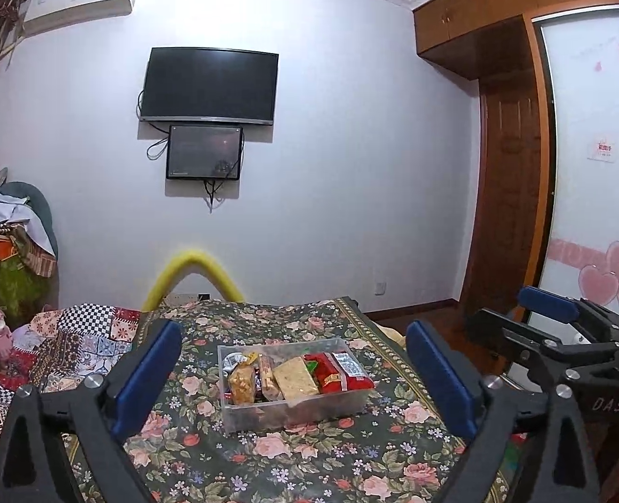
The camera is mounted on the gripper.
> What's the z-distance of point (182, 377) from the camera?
Maybe 0.49 meters.
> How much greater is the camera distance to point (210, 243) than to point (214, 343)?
By about 0.92 meters.
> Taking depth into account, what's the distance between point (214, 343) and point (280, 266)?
Approximately 1.12 meters.
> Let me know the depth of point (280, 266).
That's 1.73 meters.
